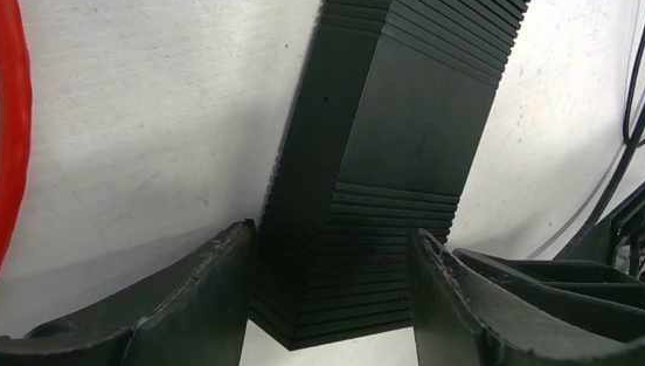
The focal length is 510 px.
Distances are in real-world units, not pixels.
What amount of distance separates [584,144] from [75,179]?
11.61 inches

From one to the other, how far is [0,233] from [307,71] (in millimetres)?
83

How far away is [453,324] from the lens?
82mm

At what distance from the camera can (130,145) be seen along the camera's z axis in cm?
12.2

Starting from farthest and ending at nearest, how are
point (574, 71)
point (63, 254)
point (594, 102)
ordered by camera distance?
point (594, 102), point (574, 71), point (63, 254)

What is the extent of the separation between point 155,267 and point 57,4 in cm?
6.8

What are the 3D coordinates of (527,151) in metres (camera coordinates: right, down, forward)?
(0.107, -0.017, 0.259)

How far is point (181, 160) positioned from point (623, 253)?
0.424 meters

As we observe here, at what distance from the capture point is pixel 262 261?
0.149 meters

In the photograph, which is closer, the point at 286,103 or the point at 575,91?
the point at 286,103

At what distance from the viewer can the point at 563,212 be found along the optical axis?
321mm

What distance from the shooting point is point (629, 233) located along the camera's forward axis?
42.1cm

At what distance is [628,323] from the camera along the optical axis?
0.175 m

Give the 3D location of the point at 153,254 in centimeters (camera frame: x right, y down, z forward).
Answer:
(-4.4, 1.9, 13.5)

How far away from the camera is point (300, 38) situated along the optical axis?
0.143 m

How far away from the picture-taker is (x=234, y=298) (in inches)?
4.93

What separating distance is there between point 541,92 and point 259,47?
0.559ft

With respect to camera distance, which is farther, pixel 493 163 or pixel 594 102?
pixel 594 102

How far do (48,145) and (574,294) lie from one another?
0.595 feet

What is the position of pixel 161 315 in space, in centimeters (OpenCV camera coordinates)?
(-2.6, 2.1, 8.3)

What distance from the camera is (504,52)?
16.4 cm

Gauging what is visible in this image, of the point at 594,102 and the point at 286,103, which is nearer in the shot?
the point at 286,103

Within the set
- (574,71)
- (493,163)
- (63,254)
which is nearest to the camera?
(63,254)
